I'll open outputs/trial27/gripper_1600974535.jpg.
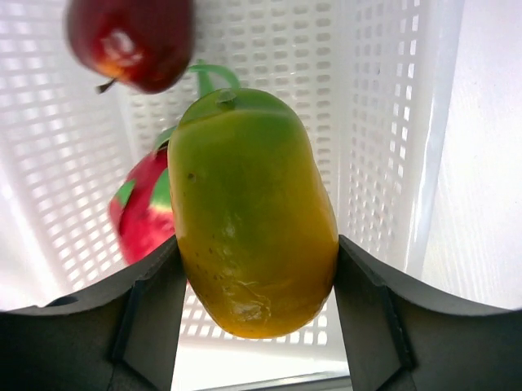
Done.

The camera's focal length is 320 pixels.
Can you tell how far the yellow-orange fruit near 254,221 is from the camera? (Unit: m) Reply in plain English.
The depth of the yellow-orange fruit near 254,221 is 0.106 m.

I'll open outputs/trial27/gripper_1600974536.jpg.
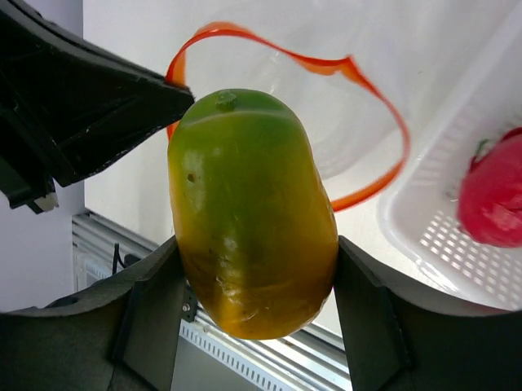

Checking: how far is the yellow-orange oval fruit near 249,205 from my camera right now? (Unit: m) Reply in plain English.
In this image, the depth of the yellow-orange oval fruit near 249,205 is roughly 0.103 m.

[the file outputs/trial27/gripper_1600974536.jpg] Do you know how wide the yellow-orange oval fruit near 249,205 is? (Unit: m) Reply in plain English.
In reality, the yellow-orange oval fruit near 249,205 is 0.058 m wide.

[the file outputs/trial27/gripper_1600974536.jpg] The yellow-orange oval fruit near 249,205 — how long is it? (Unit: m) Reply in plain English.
The real-world length of the yellow-orange oval fruit near 249,205 comes to approximately 0.094 m.

